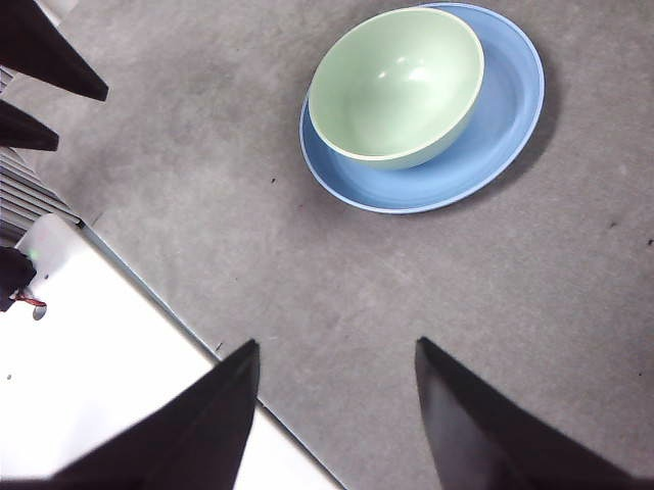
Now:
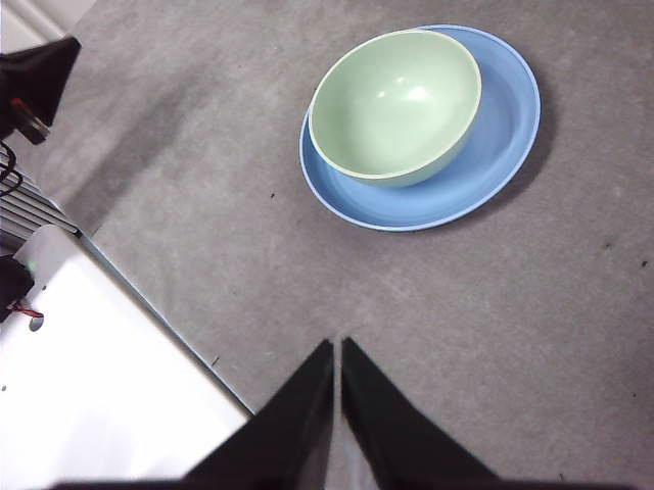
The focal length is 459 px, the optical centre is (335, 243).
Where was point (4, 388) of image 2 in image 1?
[9, 376]
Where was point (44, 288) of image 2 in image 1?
[46, 277]
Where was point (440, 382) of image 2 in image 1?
hidden
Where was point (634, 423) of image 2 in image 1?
[640, 402]
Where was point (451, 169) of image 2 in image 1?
[453, 150]
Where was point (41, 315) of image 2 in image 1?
[44, 305]
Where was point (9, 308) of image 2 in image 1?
[12, 298]
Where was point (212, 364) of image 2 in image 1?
[215, 350]
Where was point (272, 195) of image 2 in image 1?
[273, 180]
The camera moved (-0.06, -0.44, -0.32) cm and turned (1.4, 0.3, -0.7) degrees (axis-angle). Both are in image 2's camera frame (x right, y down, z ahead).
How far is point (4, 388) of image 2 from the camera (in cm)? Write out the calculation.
In image 1: (9, 376)
Lens distortion: small
With the camera's turn undone = (9, 376) rotated by (-1.4, -0.3, 0.7) degrees = (1, 385)
Shift in x = 1 - 4 = -3 px, too small to triangulate
Estimated depth: about 46.4 cm
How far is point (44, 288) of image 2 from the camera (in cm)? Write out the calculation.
In image 1: (46, 277)
Lens distortion: small
With the camera's turn undone = (46, 277) rotated by (-1.4, -0.3, 0.7) degrees = (42, 285)
Shift in y = 285 - 288 = -3 px, too small to triangulate
Estimated depth: about 49.7 cm
